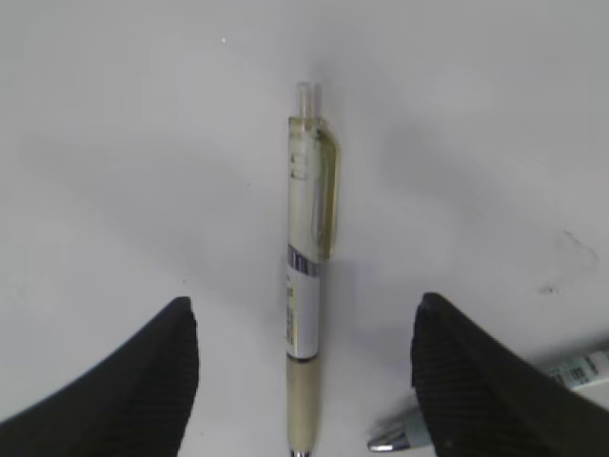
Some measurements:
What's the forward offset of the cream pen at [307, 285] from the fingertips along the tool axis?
0.037 meters
